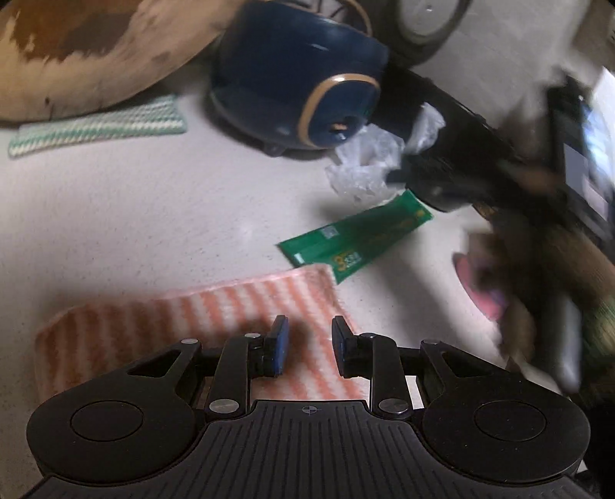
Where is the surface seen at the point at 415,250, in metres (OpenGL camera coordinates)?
(0.133, 0.004, -0.345)

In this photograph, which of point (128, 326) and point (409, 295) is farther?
point (409, 295)

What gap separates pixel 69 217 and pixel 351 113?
0.31 metres

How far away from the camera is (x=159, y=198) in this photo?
23.2 centimetres

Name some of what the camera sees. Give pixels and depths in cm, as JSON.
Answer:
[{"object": "pink striped cloth", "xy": [200, 322], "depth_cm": 17.4}, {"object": "blue rice cooker", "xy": [303, 76], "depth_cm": 24.7}, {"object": "green wrapper", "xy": [355, 239], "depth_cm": 28.1}, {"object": "white counter", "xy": [154, 215], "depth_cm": 21.7}]

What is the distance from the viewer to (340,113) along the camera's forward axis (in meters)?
0.29

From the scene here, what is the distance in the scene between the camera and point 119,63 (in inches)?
8.74

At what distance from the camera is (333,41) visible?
0.22 m

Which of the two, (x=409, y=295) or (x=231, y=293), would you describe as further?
(x=409, y=295)

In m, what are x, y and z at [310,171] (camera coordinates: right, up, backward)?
(0.001, 0.105, -0.355)

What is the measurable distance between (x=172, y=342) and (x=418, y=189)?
40.8 centimetres

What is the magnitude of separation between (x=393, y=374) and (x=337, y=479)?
0.04 metres

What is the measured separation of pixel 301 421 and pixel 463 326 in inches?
12.16

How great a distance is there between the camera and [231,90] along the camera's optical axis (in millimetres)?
274

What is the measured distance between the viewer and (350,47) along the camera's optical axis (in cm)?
23.3

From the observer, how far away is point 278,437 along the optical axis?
0.165 ft

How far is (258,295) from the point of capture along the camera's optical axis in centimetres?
20.4

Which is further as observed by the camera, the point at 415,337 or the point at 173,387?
the point at 415,337
